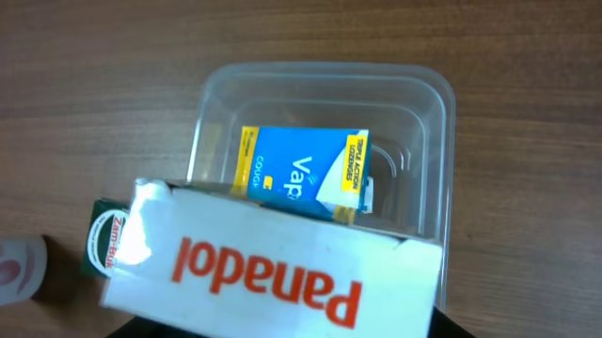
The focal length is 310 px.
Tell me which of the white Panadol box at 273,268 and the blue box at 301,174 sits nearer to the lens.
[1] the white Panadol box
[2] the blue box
[1]

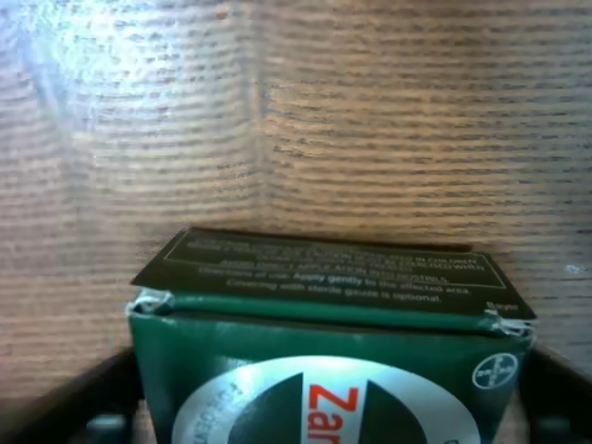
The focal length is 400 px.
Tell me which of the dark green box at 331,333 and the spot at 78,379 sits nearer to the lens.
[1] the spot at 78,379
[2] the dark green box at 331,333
[2]

